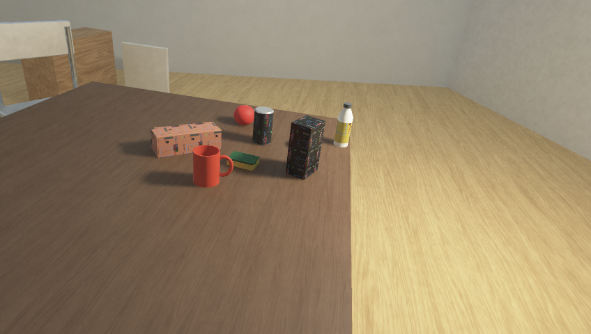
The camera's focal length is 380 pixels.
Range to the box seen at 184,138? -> approximately 116 centimeters
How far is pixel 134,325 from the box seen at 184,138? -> approximately 65 centimeters
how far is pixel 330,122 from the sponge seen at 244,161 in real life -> approximately 58 centimeters
